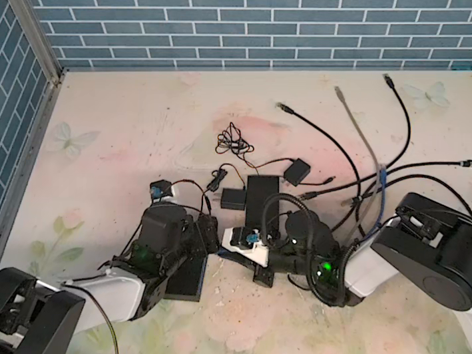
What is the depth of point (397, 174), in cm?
104.3
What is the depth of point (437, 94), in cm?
120.9
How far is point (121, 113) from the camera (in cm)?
115.3
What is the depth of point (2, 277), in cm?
48.4
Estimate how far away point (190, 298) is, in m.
0.86
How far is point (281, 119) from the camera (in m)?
1.15
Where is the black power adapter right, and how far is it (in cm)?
(299, 169), 103.6 cm
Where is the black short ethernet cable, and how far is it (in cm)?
(283, 107), 115.9 cm
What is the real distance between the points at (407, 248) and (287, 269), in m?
0.31
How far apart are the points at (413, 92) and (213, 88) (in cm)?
49.2
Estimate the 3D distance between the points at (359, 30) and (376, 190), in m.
0.40
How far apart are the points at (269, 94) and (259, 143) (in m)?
0.15
